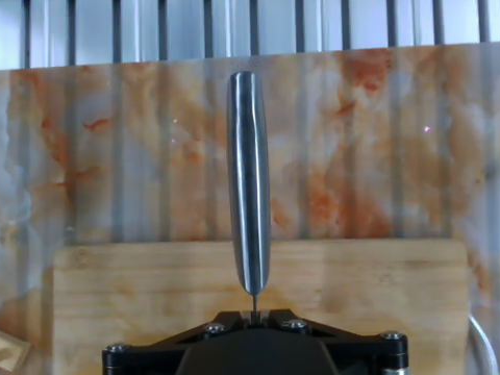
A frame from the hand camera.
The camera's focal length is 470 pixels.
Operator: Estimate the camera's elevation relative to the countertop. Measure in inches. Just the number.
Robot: 15.7
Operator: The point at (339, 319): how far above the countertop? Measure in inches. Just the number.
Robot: 0.6
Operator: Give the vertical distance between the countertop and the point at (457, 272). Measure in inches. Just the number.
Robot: 0.6
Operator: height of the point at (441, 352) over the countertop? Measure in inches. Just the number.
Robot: 0.6
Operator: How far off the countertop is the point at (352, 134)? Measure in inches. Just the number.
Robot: 0.0
